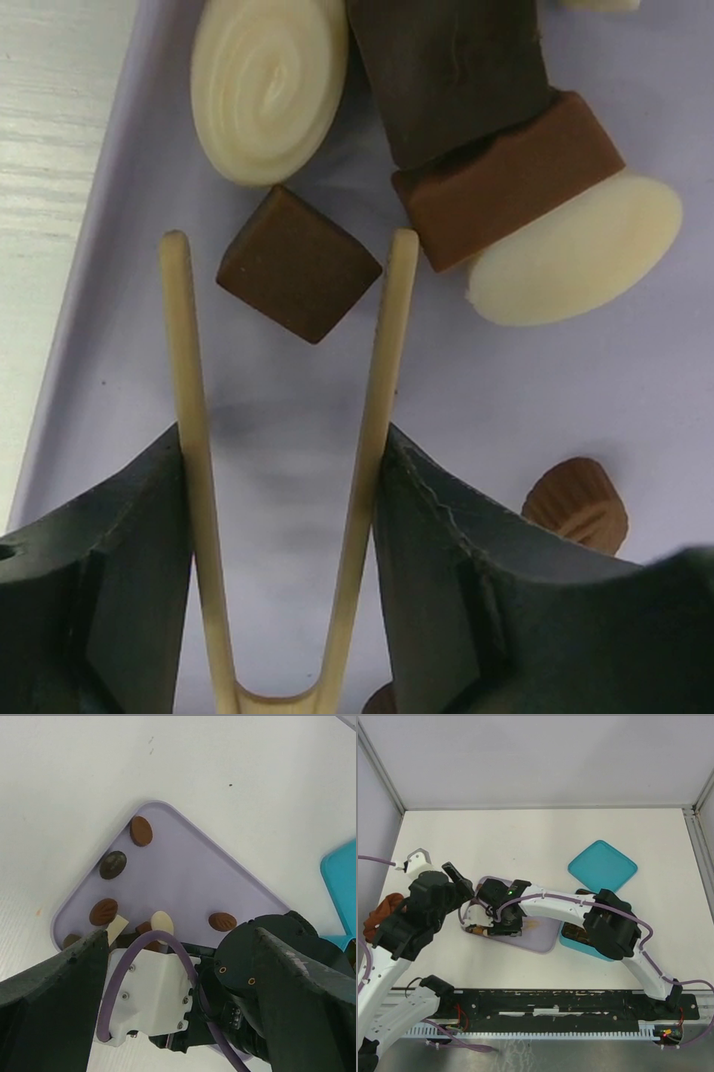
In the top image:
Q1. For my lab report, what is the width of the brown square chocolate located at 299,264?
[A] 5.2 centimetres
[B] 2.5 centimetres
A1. [B] 2.5 centimetres

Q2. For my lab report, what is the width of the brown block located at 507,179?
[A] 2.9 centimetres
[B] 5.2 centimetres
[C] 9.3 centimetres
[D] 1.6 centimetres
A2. [D] 1.6 centimetres

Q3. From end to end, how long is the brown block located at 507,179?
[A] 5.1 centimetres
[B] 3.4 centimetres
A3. [B] 3.4 centimetres

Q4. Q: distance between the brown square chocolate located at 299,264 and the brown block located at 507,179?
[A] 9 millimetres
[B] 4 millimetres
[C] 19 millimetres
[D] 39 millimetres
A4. [D] 39 millimetres

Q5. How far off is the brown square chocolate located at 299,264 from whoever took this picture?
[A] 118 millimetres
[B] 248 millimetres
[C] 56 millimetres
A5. [A] 118 millimetres

